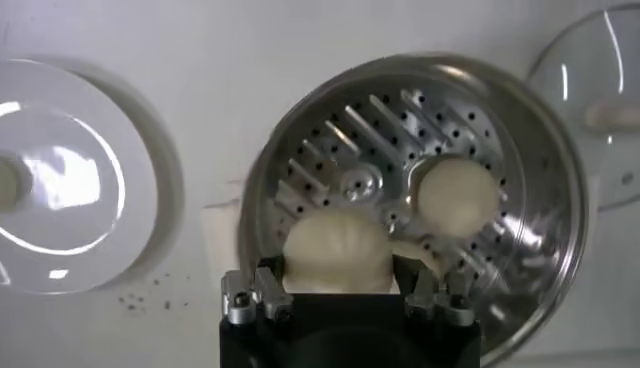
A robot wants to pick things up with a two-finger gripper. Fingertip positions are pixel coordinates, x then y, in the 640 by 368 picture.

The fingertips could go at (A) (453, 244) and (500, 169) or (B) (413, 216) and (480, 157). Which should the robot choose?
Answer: B

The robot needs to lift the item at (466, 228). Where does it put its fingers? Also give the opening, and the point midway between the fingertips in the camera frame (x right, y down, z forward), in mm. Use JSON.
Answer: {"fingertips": [[429, 233], [477, 156]], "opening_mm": 90, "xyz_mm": [129, 11, 327]}

